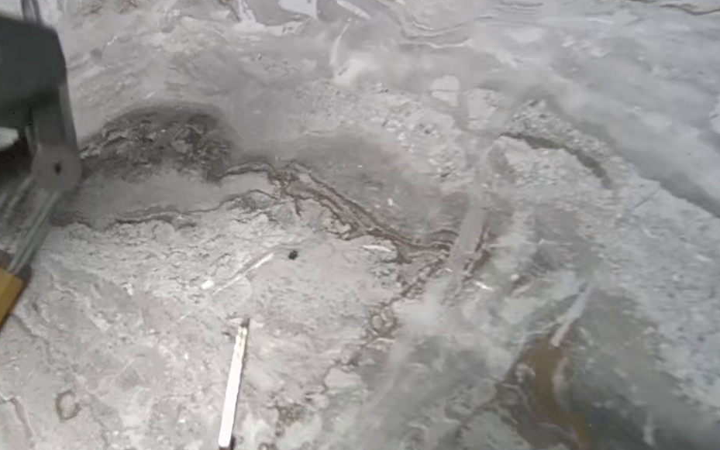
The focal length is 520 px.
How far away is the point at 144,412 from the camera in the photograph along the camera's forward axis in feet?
0.633

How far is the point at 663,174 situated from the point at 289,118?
5.61 inches

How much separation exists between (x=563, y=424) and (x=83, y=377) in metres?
0.177

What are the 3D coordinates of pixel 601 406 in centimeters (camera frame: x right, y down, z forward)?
(6.4, 4.8, 17.4)

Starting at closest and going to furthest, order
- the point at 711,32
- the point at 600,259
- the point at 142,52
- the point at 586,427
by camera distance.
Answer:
the point at 586,427, the point at 600,259, the point at 711,32, the point at 142,52

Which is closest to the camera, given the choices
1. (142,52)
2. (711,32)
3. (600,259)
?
(600,259)

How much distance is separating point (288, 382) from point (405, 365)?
4.1 cm

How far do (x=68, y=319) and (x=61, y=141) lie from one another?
5.37 inches

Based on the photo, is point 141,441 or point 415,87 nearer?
point 141,441

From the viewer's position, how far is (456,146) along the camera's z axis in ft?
0.746

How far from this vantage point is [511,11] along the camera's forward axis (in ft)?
0.842

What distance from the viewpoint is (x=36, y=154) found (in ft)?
0.376

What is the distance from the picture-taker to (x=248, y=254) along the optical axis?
0.723ft

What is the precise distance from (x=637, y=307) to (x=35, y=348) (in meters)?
0.235

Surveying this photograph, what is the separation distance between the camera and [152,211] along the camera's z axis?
0.796ft

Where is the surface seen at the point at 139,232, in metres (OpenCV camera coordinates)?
(-0.108, 0.004, 0.238)

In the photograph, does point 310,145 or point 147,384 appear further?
point 310,145

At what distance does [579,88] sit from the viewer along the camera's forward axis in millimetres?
230

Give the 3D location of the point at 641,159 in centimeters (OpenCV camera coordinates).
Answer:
(9.0, -2.1, 21.0)

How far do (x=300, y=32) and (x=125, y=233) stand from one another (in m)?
0.138

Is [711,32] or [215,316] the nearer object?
[215,316]

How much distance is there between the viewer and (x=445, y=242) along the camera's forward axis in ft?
0.682

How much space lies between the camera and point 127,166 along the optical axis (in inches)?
10.30
